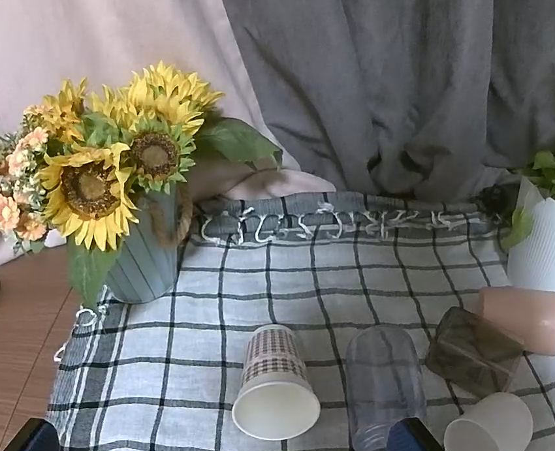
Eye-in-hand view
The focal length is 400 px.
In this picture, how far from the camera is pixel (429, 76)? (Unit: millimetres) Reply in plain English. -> The camera sees pixel (429, 76) at a depth of 480 mm.
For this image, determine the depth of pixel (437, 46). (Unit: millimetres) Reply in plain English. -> Measured from the camera, pixel (437, 46) is 452 mm away.
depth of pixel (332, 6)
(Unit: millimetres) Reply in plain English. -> Pixel (332, 6) sits 418 mm from the camera.
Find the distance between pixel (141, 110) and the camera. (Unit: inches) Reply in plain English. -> The range from the camera to pixel (141, 110) is 14 in.
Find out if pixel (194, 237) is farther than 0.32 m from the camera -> Yep.
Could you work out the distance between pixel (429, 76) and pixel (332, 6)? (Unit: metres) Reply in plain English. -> The segment joining pixel (429, 76) and pixel (332, 6) has a length of 0.16 m.
